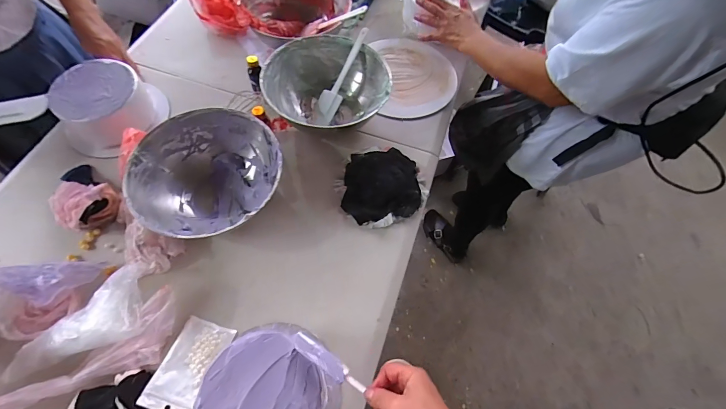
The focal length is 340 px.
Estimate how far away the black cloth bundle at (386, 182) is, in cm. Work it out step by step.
Opposite edges: (341, 201), (422, 200)
Actual span ~ 15.5 cm
Span in the image = sqrt((422 - 341)**2 + (201 - 200)**2) = 81 px
Distance = focal length * actual span / span in the image = 340 * 15.5 / 81 = 65.1 cm
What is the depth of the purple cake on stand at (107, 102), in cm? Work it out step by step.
Opposite edges: (71, 145), (151, 85)
Actual span ~ 20.3 cm
Span in the image = sqrt((151 - 71)**2 + (145 - 85)**2) = 100 px
Distance = focal length * actual span / span in the image = 340 * 20.3 / 100 = 69.0 cm
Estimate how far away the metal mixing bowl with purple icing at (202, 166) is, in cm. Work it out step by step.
Opposite edges: (124, 172), (282, 171)
Actual span ~ 28.1 cm
Span in the image = sqrt((282 - 124)**2 + (172 - 171)**2) = 158 px
Distance = focal length * actual span / span in the image = 340 * 28.1 / 158 = 60.5 cm
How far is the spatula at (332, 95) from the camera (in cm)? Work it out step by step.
Opposite edges: (368, 29), (317, 124)
Actual span ~ 22.3 cm
Span in the image = sqrt((368 - 317)**2 + (124 - 29)**2) = 108 px
Distance = focal length * actual span / span in the image = 340 * 22.3 / 108 = 70.2 cm
